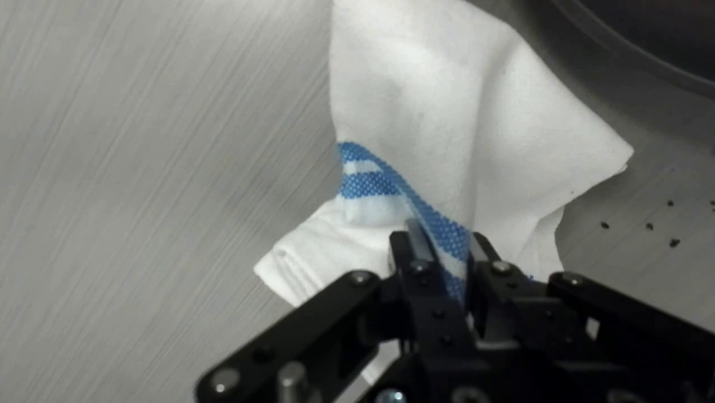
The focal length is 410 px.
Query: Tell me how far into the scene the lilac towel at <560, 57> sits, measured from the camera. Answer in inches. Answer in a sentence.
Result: I can't tell, because I don't see any lilac towel.
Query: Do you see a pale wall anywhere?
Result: nope
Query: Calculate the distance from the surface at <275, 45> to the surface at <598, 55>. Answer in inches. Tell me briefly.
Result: Estimated: 6 inches.
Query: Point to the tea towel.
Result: <411, 101>
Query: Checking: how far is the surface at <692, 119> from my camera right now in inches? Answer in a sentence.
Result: Its depth is about 8 inches.
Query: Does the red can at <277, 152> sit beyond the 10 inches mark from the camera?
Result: I can't spot any red can.
